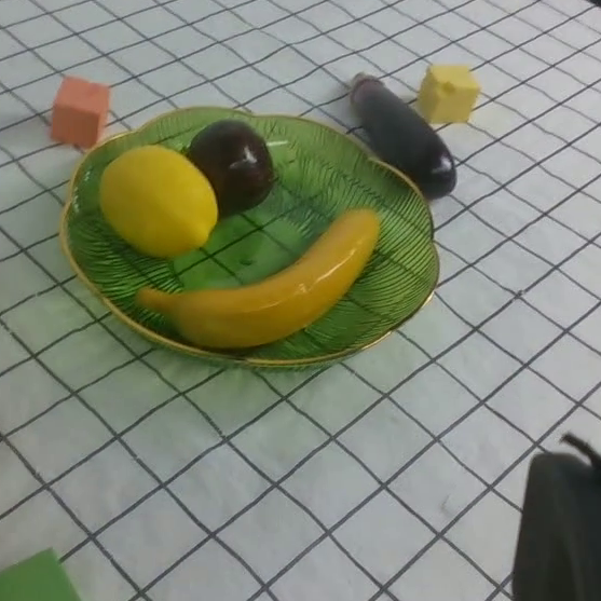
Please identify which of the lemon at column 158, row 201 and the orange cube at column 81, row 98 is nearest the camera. the lemon
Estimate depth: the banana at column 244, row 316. 58.8 cm
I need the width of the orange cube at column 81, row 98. 4.1 cm
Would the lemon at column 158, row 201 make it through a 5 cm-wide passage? no
